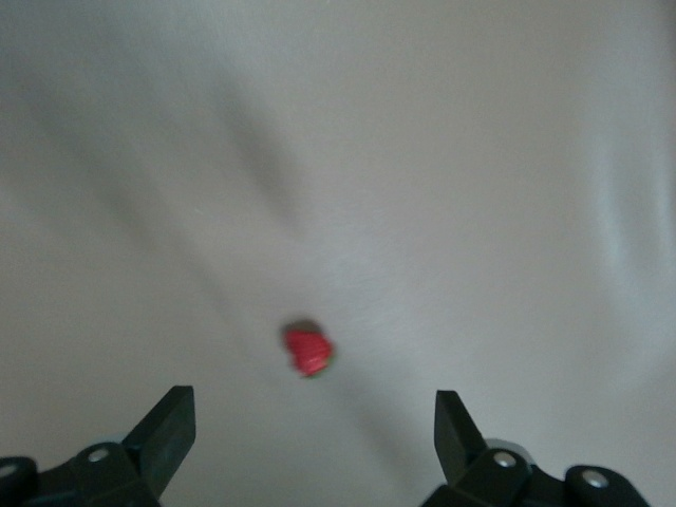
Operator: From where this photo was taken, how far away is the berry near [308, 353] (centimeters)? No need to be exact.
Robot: Looks like 28 cm.
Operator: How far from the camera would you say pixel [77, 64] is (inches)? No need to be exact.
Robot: Roughly 9 in.
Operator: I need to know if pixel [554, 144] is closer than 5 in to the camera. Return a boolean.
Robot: False
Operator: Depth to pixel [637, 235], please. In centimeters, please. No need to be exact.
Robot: 33 cm, roughly.
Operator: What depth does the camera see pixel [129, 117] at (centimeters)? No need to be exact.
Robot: It's about 23 cm away.
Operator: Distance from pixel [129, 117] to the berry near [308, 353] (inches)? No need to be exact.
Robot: I'd say 7 in.
